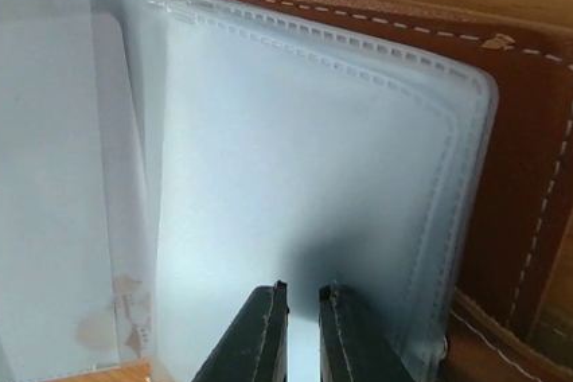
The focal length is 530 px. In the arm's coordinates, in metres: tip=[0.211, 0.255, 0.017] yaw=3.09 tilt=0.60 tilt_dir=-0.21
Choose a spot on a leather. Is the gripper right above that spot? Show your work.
Leather: at (533, 144)
Spot straight below the gripper: (303, 314)
Error right in the image ≈ 0.032 m
Error up in the image ≈ 0.039 m
Image right, in the arm's axes = (cos(yaw), sin(yaw)) = (cos(3.09), sin(3.09)) = (-0.999, 0.052)
Image up, in the arm's axes = (-sin(yaw), cos(yaw)) = (-0.052, -0.999)
Move = error right * image right + error up * image up = 0.032 * (-0.999, 0.052) + 0.039 * (-0.052, -0.999) = (-0.034, -0.037) m
Goal = tip + move = (0.211, 0.255) + (-0.034, -0.037) = (0.177, 0.218) m
Length of the move = sqrt((-0.034)^2 + (-0.037)^2) = 0.050 m
Lined up (within 0.02 m)? 0.050 >= 0.02, so no
